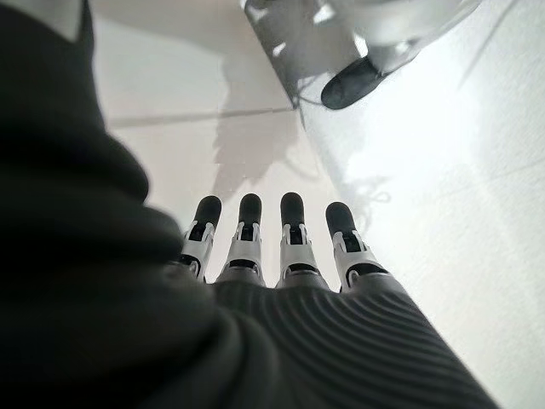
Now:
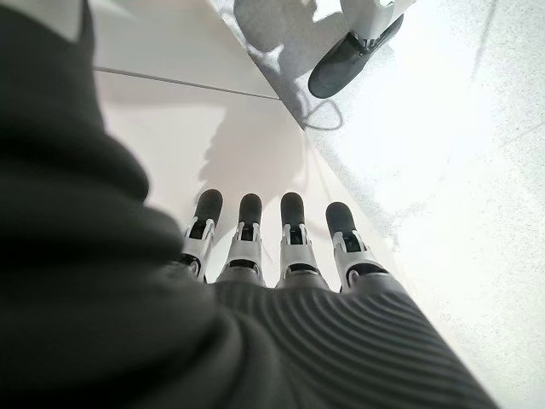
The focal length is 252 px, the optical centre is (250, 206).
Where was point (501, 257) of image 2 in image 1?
[470, 277]
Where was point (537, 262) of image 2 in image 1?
[501, 285]
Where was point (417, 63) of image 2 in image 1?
[426, 92]
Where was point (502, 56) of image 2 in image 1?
[505, 98]
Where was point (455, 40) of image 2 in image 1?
[464, 76]
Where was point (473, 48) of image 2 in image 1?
[479, 87]
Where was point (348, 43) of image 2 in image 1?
[365, 66]
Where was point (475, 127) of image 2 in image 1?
[467, 159]
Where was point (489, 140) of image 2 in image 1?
[477, 172]
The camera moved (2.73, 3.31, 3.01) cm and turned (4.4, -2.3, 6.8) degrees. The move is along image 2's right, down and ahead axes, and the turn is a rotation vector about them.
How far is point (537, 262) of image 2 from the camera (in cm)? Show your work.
Match in image 1: (501, 285)
Lens distortion: too large to triangulate
Depth: about 42.5 cm
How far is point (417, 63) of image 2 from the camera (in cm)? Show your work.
Match in image 1: (426, 92)
Lens distortion: small
Corrected for the turn = (426, 92) rotated by (-4.4, 2.3, -6.8) degrees = (421, 92)
Shift in y = 92 - 63 = 29 px
Pixels from centre = 92 - 206 = -114 px
Depth = (focal length * move down - pixels from centre * move ahead) / shift = (252 * 3.31 - (-114) * 3.01) / 29 = (834.12 - (-343.14)) / 29 = 1177.26 / 29 = 40.6 cm
